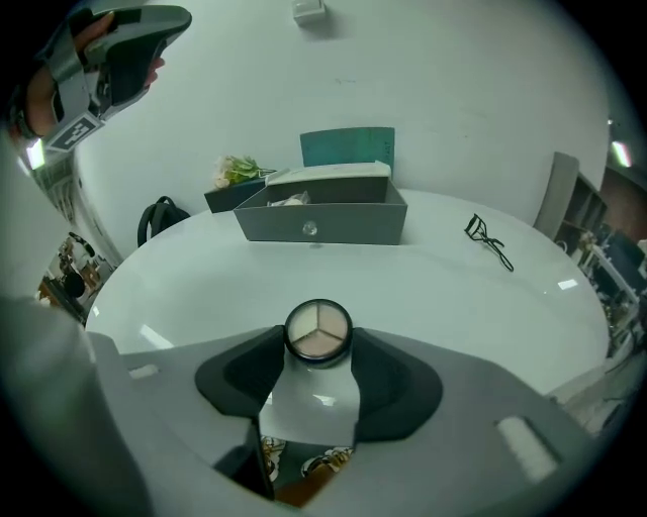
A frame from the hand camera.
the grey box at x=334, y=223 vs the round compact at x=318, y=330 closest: The round compact.
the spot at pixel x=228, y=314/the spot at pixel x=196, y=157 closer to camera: The spot at pixel x=228, y=314.
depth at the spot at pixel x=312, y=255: 20.3 centimeters.
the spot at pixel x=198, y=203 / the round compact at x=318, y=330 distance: 78.6 centimeters.
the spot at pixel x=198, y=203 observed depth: 57.0 centimeters.
